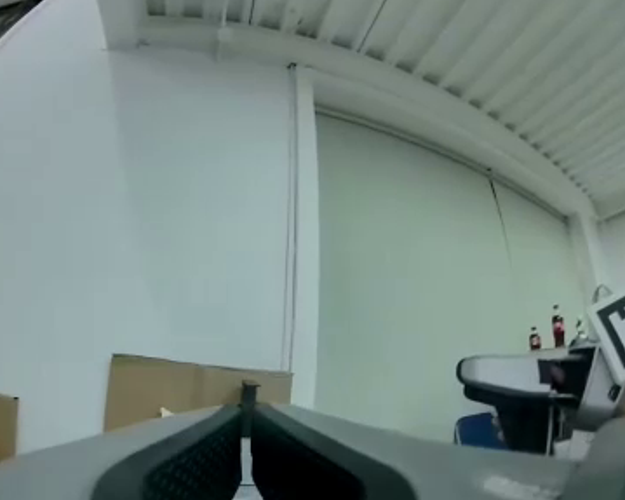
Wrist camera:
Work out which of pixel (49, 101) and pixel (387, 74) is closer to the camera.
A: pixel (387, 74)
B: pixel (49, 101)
B
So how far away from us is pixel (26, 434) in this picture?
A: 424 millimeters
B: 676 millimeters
A
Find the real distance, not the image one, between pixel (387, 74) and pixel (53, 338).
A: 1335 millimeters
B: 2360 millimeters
B
